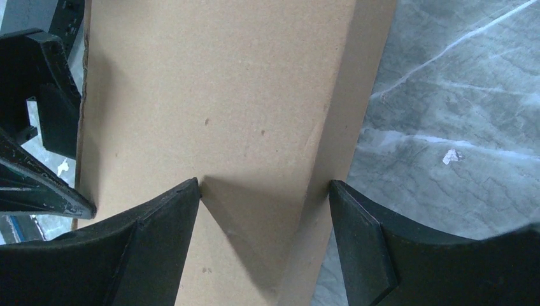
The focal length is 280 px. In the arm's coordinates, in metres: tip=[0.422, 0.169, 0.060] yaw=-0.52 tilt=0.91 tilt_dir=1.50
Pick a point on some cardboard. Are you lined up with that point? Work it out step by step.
Cardboard: pixel (229, 82)
Going straight down, the gripper lands at: (264, 186)
Offset right in the image ≈ -0.012 m
Offset up in the image ≈ 0.054 m
Image right, in the arm's axes = (cos(yaw), sin(yaw)) = (cos(-0.52), sin(-0.52)) = (0.868, -0.497)
Image up, in the arm's axes = (-sin(yaw), cos(yaw)) = (0.497, 0.868)
Move = offset right × image right + offset up × image up = -0.012 × (0.868, -0.497) + 0.054 × (0.497, 0.868) = (0.016, 0.053) m
New position = tip + move = (0.422, 0.169) + (0.016, 0.053) = (0.438, 0.222) m
Distance to move = √(0.016² + 0.053²) = 0.055 m
Lined up (within 0.02 m)? 0.055 ≥ 0.02, so no
